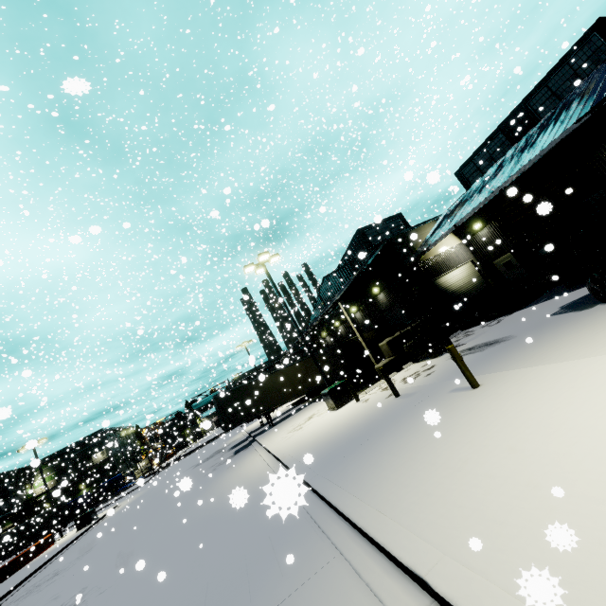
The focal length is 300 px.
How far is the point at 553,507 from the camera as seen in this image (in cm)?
310

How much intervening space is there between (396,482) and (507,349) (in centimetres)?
710

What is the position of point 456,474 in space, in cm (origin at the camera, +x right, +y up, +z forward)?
(231, -258, 454)

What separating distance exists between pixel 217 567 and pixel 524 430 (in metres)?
6.73

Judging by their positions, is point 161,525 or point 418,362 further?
point 418,362

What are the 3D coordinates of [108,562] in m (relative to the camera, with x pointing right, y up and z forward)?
(-7.76, -10.36, 12.08)

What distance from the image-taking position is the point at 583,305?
33.3 feet

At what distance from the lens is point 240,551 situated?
6.68 meters

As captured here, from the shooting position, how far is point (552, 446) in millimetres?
3984

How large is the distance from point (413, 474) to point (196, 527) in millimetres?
8694

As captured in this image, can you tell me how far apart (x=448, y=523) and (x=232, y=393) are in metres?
21.8

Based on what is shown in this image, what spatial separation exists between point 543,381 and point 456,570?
4.56 metres

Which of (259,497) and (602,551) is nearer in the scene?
(602,551)

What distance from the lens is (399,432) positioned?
7602 mm

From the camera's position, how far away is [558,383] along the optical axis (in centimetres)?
559

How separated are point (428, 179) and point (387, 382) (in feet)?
30.0

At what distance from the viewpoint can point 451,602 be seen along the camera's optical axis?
8.93ft

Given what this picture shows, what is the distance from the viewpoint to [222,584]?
576 cm

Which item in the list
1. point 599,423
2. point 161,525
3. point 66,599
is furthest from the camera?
point 161,525

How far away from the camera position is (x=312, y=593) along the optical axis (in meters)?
4.20

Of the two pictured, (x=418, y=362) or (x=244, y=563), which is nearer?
(x=244, y=563)

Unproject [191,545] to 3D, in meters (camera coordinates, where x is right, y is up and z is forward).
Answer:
(-3.20, -6.99, 8.73)

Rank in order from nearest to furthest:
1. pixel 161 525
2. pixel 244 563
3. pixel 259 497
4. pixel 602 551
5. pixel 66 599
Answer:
pixel 602 551, pixel 244 563, pixel 259 497, pixel 66 599, pixel 161 525
